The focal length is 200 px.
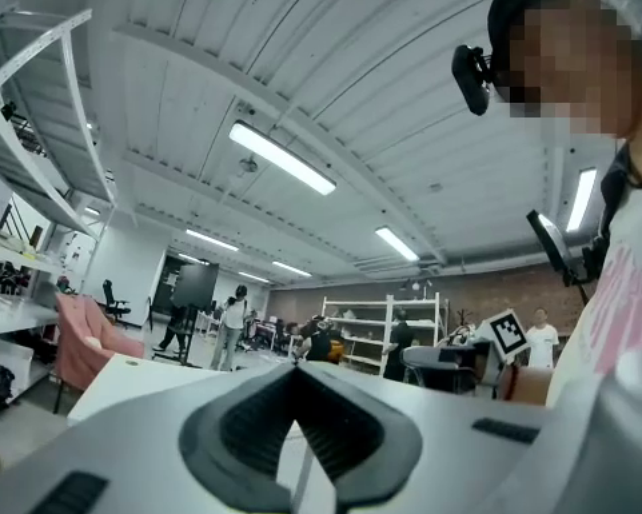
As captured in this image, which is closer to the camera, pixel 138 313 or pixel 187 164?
pixel 187 164

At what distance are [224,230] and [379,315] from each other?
4.095 meters

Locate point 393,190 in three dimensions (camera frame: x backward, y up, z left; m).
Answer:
(-2.504, 0.860, -0.939)

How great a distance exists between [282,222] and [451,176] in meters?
2.724

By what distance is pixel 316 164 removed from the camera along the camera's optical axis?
7.397 ft

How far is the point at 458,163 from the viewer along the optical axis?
6.274 feet

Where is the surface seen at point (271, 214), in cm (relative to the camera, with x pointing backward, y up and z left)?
(-346.0, 77.3, 87.0)

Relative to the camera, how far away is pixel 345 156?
1922 millimetres

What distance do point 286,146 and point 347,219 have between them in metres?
1.649

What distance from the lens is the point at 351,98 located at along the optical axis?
147.2 centimetres

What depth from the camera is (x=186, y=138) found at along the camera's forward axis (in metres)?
1.912

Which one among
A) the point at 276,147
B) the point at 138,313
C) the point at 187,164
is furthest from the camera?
the point at 138,313

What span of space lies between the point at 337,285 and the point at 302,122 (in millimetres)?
4211

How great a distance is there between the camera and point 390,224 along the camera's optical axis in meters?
3.276

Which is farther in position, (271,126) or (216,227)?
(216,227)

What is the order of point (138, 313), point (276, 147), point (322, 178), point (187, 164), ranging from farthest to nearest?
point (138, 313), point (187, 164), point (322, 178), point (276, 147)

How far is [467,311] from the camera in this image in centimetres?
335.2

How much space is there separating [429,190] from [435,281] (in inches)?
91.49

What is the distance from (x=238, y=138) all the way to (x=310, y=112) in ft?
2.307

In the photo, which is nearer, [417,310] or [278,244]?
[417,310]

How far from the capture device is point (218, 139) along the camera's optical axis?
1.955 meters

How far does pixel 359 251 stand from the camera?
4486 millimetres

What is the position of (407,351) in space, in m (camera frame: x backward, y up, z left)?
(-0.251, -0.127, -0.121)
